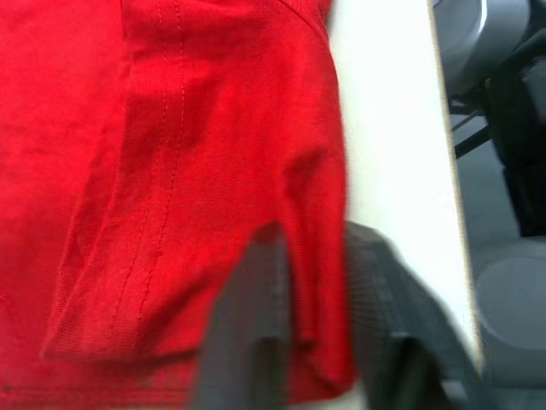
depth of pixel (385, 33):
128 mm.
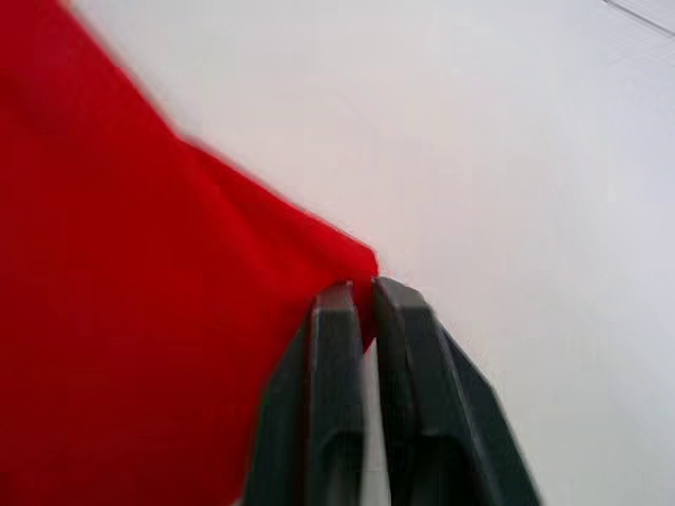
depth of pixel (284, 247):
102 mm.
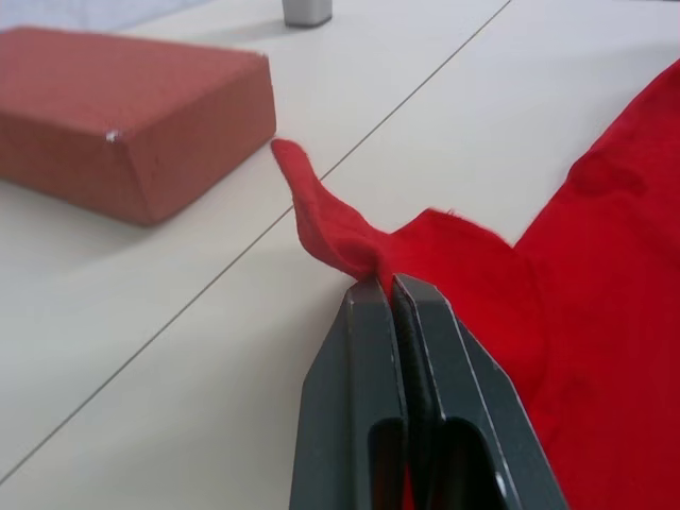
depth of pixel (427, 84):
334 mm.
